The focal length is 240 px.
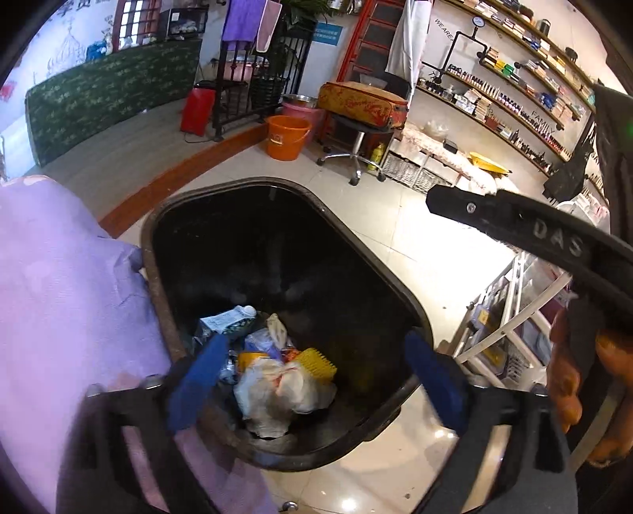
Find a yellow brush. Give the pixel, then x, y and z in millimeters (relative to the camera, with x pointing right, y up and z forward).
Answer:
(317,364), at (-1, -161, 376)

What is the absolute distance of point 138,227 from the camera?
956mm

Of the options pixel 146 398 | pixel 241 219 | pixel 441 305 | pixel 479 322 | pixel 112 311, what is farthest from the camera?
pixel 441 305

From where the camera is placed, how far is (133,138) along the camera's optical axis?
1233 millimetres

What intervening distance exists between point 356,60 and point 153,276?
6.735 ft

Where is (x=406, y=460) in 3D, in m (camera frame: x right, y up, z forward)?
(0.302, -0.664, 0.588)

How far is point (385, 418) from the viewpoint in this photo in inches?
5.79

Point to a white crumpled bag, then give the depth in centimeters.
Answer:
(277, 392), 32.8 centimeters

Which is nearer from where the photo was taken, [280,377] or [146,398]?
[146,398]

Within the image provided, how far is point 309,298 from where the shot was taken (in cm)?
37.8

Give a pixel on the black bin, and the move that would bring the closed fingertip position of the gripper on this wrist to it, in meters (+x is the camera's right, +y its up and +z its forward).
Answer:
(400, 293), offset (0.084, 0.007, 0.107)

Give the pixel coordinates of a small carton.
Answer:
(226, 320)

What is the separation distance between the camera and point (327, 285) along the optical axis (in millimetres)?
332

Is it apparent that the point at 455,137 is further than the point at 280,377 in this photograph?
Yes

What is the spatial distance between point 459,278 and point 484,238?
2.436 ft

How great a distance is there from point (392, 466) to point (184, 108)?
2.27 meters

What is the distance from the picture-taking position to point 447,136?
1613mm

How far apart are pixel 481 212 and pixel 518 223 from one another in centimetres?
3.1

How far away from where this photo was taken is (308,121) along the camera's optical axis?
5.084 feet

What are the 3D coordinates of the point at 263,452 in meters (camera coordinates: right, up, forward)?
(-0.033, -0.114, 0.114)

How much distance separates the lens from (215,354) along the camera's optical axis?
94mm
